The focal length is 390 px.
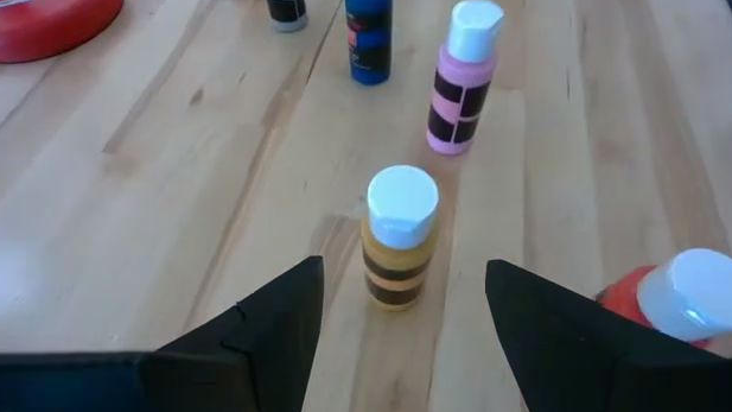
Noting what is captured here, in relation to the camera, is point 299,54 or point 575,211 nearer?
point 575,211

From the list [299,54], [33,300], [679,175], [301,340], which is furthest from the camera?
[299,54]

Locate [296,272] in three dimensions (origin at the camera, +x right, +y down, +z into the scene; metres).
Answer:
(-0.017, 0.016, 0.095)

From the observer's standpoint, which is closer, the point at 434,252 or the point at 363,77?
the point at 434,252

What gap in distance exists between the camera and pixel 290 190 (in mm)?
263

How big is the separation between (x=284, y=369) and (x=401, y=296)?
4.96 inches

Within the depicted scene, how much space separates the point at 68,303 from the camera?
8.93 inches

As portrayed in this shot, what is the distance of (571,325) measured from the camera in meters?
0.067

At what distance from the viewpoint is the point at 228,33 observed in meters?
0.353

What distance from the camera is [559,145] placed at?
276mm

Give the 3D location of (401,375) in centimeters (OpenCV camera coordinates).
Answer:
(1.9, 9.0, 20.2)

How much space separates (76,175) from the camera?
275 millimetres

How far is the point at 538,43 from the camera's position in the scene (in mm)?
335

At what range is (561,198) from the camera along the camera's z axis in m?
0.254

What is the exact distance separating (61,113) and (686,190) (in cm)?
46.7

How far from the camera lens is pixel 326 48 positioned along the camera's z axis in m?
0.339

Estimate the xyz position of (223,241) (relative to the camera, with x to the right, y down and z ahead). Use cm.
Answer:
(-9.0, 2.3, 24.5)

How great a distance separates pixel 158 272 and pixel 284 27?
23.6 centimetres

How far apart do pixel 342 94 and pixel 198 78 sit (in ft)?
0.406

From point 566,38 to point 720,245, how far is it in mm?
206

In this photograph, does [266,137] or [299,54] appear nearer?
[266,137]

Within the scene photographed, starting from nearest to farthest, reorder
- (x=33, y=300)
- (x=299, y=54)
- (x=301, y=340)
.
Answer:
(x=301, y=340)
(x=33, y=300)
(x=299, y=54)

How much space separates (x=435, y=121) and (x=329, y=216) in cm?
9.5
